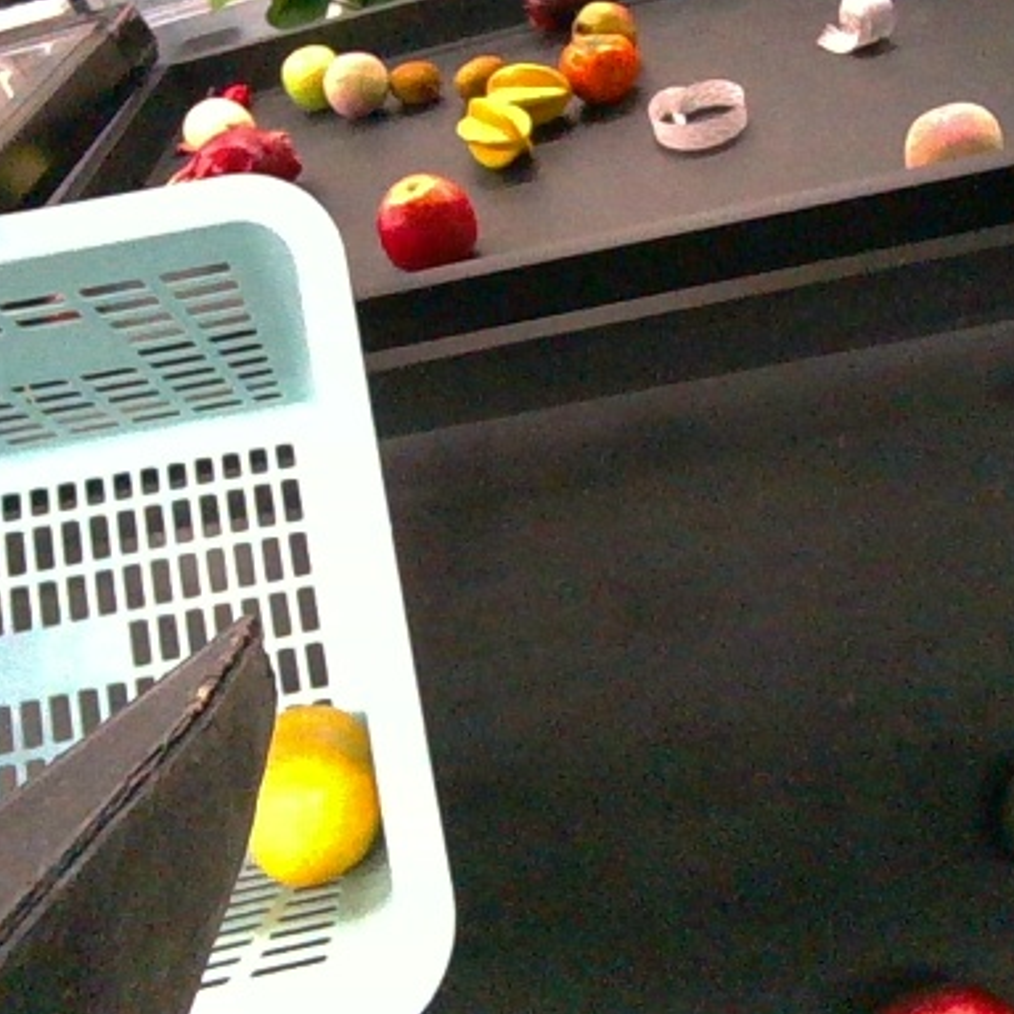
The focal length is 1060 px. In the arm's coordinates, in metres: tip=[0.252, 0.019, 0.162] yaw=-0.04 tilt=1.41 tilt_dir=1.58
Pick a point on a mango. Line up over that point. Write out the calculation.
Mango: at (319, 795)
Where the gripper would land: below the picture
Error right in the picture ≈ -0.190 m
Error up in the picture ≈ 0.160 m
Picture right, in the arm's axes = (cos(yaw), sin(yaw)) = (cos(-0.04), sin(-0.04)) = (0.999, -0.040)
Picture up, in the arm's axes = (-sin(yaw), cos(yaw)) = (0.040, 0.999)
Move = error right * picture right + error up * picture up = -0.190 * (0.999, -0.040) + 0.160 * (0.040, 0.999) = (-0.183, 0.167) m
Target = tip + move = (0.252, 0.019) + (-0.183, 0.167) = (0.069, 0.186) m
Distance to move = sqrt((-0.183)^2 + 0.167^2) = 0.248 m
Already lined up (within 0.02 m)? 0.248 >= 0.02, so no
